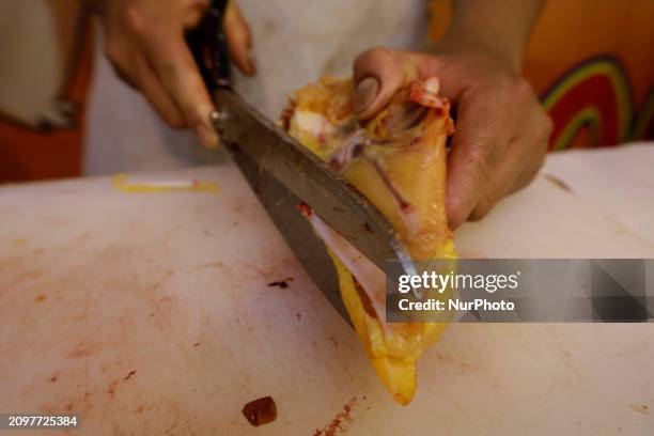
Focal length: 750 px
<question>Please tell me the depth of the spot at pixel (215,370) as seen from the camera. Report lengths in centimeters. Use a full sentence.</question>
<answer>From the lens, the spot at pixel (215,370) is about 36.9 centimeters away.</answer>
<question>What's the z-distance of the knife blade at pixel (308,178) from the camera (centimeters)? Use a full sentence.</question>
<answer>From where the picture was taken, the knife blade at pixel (308,178) is about 37.8 centimeters away.</answer>
<question>How far is the raw chicken piece at pixel (395,192) from me, looking through this camera (centimeters)? Use a full sentence.</question>
<answer>Looking through the camera, the raw chicken piece at pixel (395,192) is about 37.9 centimeters away.</answer>
<question>Please tell me the depth of the spot at pixel (50,366) as seen from the camera. Report lengths in centimeters. Use a full sentence.</question>
<answer>The spot at pixel (50,366) appears at a camera distance of 37.3 centimeters.</answer>
